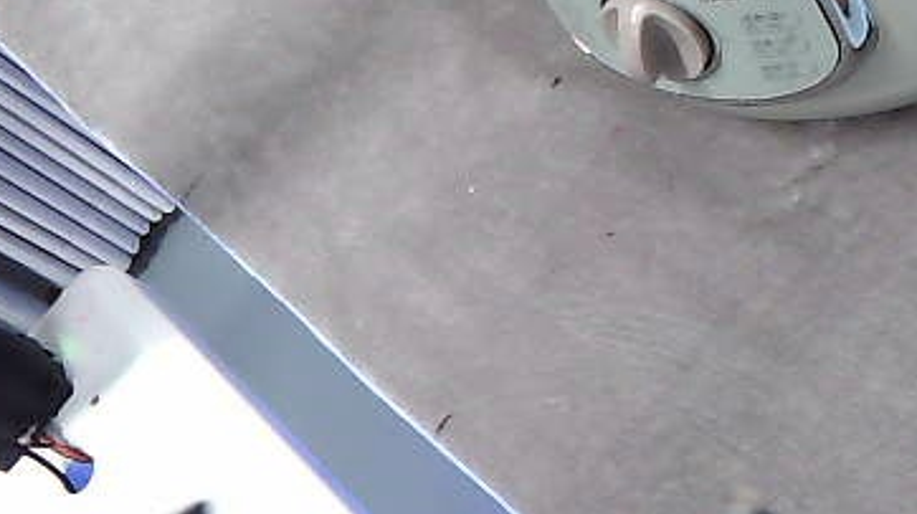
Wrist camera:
- open gripper how much for the knob seen at x=659, y=41? Answer in centimetres. Round it.
= 4
